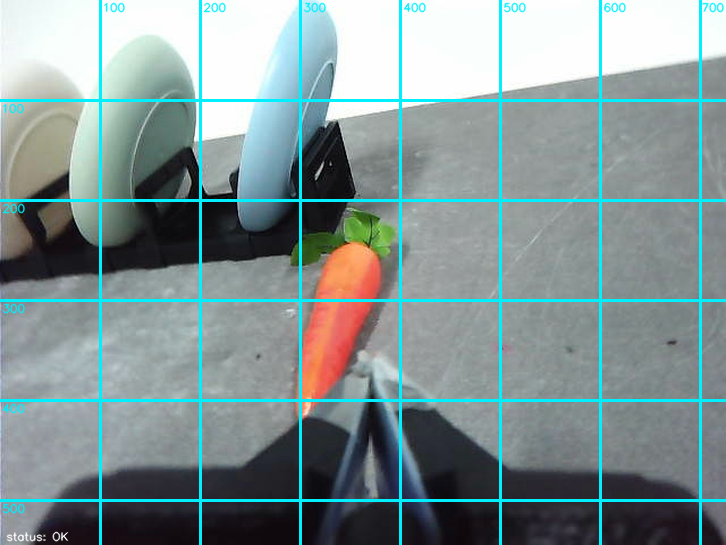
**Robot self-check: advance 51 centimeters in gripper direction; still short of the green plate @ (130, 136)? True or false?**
False.

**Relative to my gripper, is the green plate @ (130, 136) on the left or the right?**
Left.

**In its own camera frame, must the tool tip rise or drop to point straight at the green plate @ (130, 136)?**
Up.

